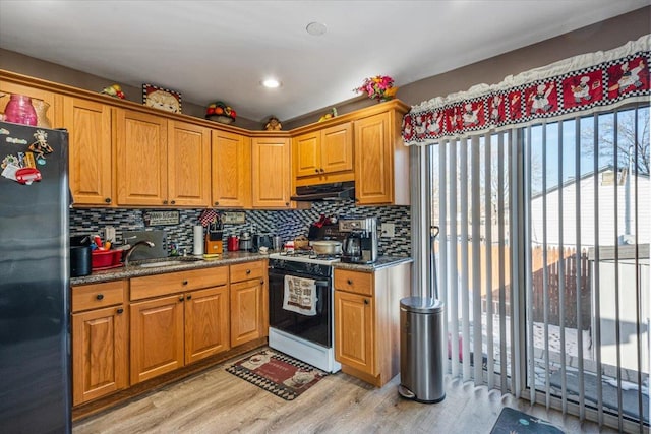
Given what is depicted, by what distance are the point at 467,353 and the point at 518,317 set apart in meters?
0.49

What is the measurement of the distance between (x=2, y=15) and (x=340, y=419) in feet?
10.6

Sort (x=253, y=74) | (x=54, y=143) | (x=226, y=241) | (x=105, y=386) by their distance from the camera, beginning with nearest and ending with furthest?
1. (x=54, y=143)
2. (x=105, y=386)
3. (x=253, y=74)
4. (x=226, y=241)

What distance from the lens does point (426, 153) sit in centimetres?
263

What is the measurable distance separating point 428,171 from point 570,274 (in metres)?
1.21

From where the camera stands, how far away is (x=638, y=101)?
170 cm

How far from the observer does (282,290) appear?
2.93 m

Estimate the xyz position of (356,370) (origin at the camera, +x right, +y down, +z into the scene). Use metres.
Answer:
(0.25, 1.25, 2.52)

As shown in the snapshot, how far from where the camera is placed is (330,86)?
2895mm

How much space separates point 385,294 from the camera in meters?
2.40

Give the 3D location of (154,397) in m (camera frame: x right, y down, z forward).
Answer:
(-1.25, 1.32, 2.26)

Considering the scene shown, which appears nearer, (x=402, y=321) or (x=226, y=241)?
(x=402, y=321)

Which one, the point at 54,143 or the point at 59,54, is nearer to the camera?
the point at 54,143

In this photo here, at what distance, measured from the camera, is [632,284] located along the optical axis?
1.79 meters

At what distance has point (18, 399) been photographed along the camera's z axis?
61.1 inches

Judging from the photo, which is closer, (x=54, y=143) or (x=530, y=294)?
(x=54, y=143)

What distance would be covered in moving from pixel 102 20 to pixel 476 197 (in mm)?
2756

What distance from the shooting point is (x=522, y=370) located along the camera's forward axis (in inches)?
85.7

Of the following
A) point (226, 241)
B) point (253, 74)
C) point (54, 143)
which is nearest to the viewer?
point (54, 143)

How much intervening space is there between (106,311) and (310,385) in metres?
1.56

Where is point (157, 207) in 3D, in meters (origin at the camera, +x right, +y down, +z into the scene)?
(-1.48, -0.08, 2.71)

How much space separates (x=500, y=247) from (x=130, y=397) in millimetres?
2902

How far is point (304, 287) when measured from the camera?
2703 mm
